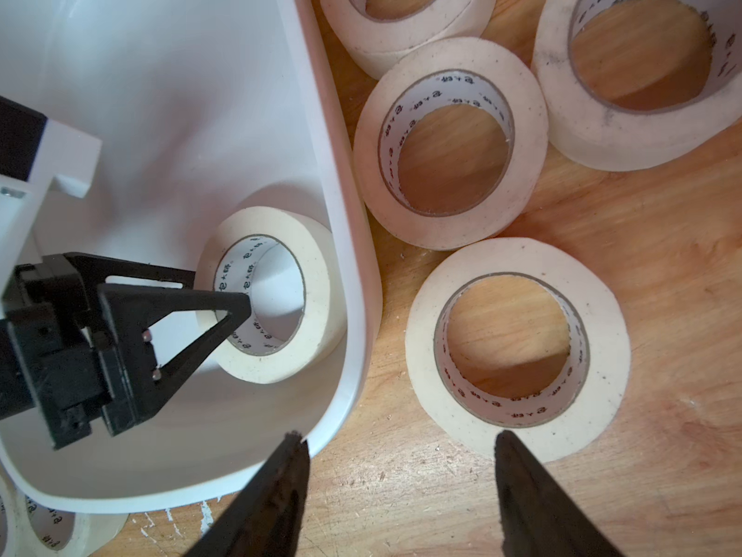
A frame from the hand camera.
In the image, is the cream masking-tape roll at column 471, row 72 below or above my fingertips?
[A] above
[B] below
[A] above

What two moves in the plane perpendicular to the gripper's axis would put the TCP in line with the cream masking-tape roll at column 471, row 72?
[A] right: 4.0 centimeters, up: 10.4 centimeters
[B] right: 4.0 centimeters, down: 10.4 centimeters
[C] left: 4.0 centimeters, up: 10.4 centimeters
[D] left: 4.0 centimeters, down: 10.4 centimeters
[A] right: 4.0 centimeters, up: 10.4 centimeters

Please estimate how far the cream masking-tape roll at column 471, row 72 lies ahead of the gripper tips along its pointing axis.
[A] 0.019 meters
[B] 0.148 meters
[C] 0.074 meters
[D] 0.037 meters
[B] 0.148 meters

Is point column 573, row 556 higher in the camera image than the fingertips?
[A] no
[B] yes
[A] no

